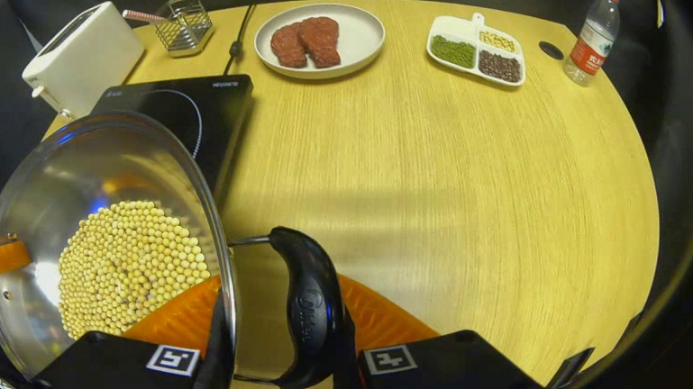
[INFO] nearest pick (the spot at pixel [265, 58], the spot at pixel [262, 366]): the spot at pixel [262, 366]
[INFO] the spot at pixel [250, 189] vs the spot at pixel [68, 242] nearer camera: the spot at pixel [68, 242]
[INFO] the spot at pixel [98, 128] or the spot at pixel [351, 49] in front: the spot at pixel [98, 128]
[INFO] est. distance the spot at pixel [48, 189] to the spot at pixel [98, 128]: 9.6 cm
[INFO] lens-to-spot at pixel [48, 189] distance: 15.0 cm
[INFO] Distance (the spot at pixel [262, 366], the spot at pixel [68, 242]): 22.5 cm
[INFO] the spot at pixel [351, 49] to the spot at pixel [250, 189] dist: 28.5 cm
